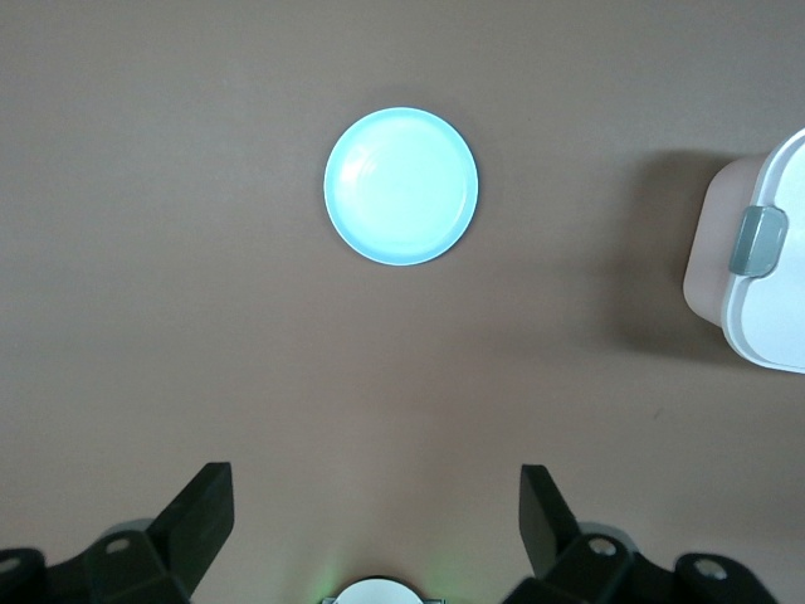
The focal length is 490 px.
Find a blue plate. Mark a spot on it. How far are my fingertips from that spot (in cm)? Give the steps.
Where the fingertips would meet: at (375, 491), depth ≈ 16.4 cm
Blue plate: at (400, 175), depth ≈ 59.1 cm
Ahead = object depth - fingertip depth = 59.1 - 16.4 = 42.7 cm
Right of the fingertips ≈ 0.3 cm
Down from the fingertips ≈ -22.2 cm
Total distance = √(ahead² + right² + down²) = √(42.7² + 0.3² + (-22.2)²) = 48.1 cm
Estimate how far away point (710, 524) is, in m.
0.685
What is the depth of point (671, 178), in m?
0.587
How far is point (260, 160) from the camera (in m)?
0.600
